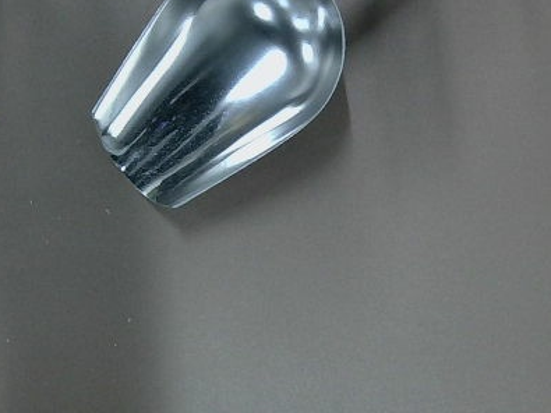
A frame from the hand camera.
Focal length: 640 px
Any idea how far the surface at 242,260 is from the surface at 52,148? A rough figure will do. 12 cm
Could you estimate how far the surface at 52,148 is from the camera? A rough figure will do. 36 cm
Work out how far the surface at 9,190 is from the camera's viewpoint. A rough figure will do. 36 cm
Estimate how far the surface at 491,141 lies from the surface at 179,23 in the physical scene. A rough figure will do. 18 cm
Camera-to-surface at 491,141 range? A rough figure will do. 36 cm
Between the surface at 9,190 and the surface at 116,169, what's the distance? A rough figure will do. 6 cm
Please verify whether the lens is less than 60 cm from the surface at 25,387. True or false? true
